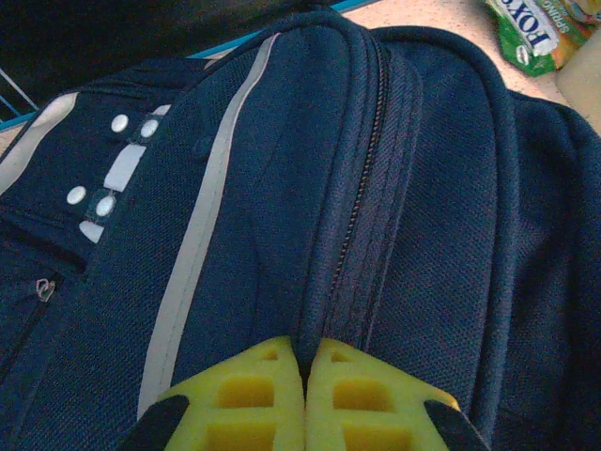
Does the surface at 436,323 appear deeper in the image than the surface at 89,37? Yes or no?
no

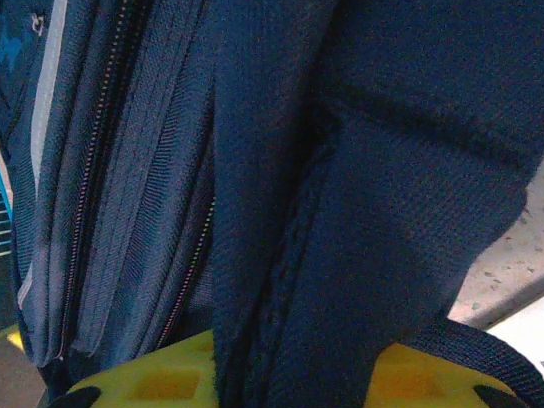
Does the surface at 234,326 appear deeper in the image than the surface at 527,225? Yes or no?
no

